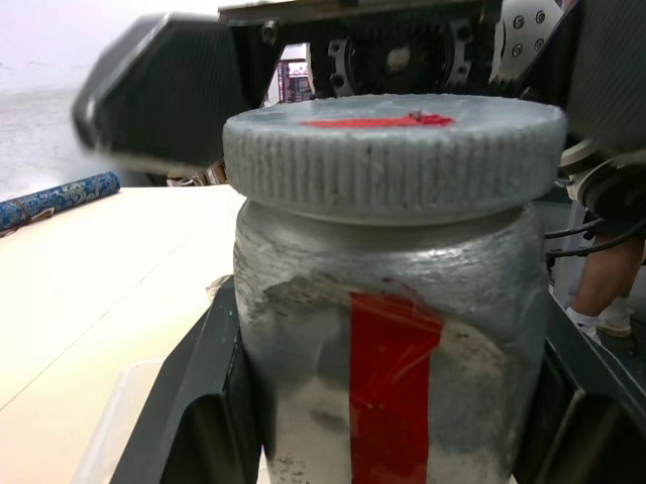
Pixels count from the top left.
[request] How much more distant than pixel (186, 370) is pixel (108, 186), in m? No need to be exact. Digits only.
[reply] 0.81
[request] Depth reading at pixel (532, 387), in m? No need to be exact. Digits only.
[reply] 0.06
[request] Is pixel (215, 304) at less than 0.058 m from the camera?
[reply] No
[request] distance camera pixel (306, 464)
Give it in m. No need to be exact. Digits only.
[reply] 0.07
[request] Report the depth value at pixel (262, 67). Give it in m. No need to be exact. Digits only.
[reply] 0.10
[request] What's the distance to pixel (256, 327) from the camera position, in m? No need to be exact. Digits only.
[reply] 0.06
